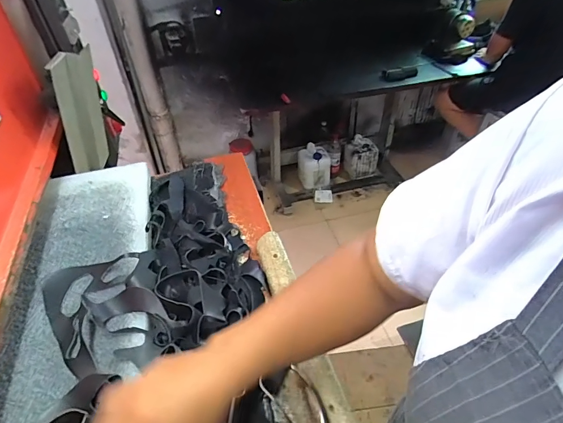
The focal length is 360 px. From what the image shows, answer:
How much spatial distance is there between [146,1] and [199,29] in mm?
268

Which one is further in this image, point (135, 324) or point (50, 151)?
point (50, 151)

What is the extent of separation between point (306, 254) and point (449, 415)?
195.3 cm

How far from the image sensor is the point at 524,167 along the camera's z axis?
218mm

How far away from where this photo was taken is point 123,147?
1.967m

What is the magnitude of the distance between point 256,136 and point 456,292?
2.236 metres

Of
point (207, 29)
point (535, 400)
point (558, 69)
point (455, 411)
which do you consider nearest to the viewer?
point (535, 400)

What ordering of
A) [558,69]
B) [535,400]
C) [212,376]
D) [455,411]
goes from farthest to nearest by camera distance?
[558,69], [212,376], [455,411], [535,400]

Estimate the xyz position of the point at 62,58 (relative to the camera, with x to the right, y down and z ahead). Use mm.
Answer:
(-431, -300, 716)

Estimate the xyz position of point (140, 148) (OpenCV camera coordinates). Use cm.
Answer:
(-77.5, -34.5, 200.6)

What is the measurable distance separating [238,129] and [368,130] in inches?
38.56

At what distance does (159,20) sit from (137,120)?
0.509m

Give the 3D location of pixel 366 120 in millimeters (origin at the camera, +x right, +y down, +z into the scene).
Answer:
(609, -650, 2605)

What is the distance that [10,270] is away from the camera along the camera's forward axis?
51.5 centimetres

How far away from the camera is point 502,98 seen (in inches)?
63.53

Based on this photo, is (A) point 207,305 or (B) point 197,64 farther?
(B) point 197,64

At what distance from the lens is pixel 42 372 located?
1.551ft

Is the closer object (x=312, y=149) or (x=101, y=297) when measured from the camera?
(x=101, y=297)

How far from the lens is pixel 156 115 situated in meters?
1.986

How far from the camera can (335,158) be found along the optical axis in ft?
7.657

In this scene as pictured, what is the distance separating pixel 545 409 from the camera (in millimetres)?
183

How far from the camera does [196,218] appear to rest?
687mm

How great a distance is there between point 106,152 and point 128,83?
1.009m
